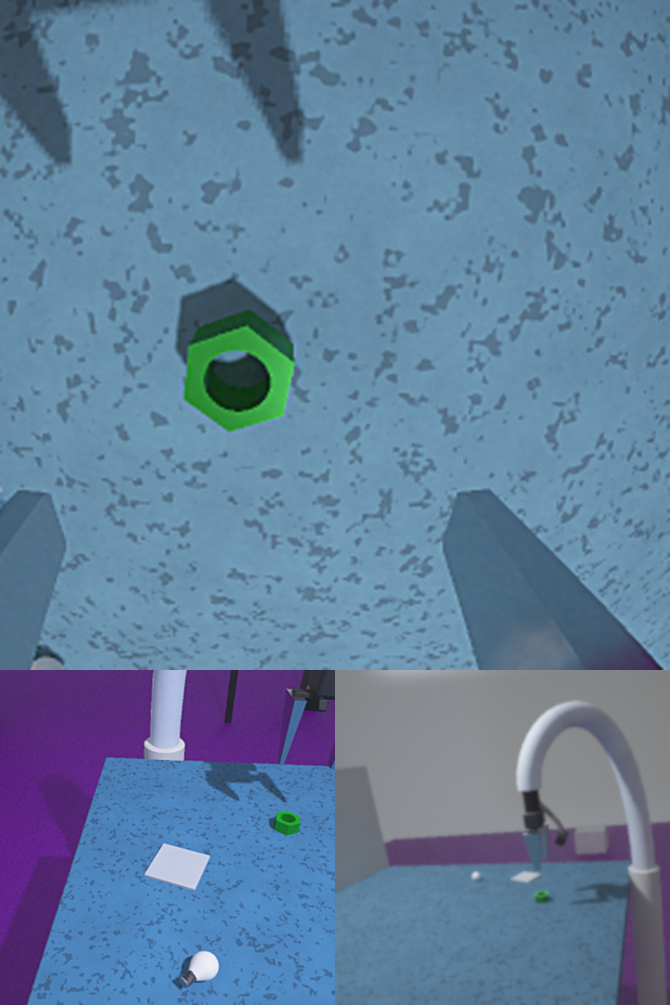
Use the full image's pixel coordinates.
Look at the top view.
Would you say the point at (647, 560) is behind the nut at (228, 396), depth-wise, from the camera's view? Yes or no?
Yes

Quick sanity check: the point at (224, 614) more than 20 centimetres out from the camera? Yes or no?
Yes

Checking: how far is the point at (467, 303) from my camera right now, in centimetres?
18.7 centimetres

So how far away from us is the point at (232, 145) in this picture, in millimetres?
155 millimetres

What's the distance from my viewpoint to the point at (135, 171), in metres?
0.154 metres

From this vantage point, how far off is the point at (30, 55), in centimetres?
13.0 centimetres

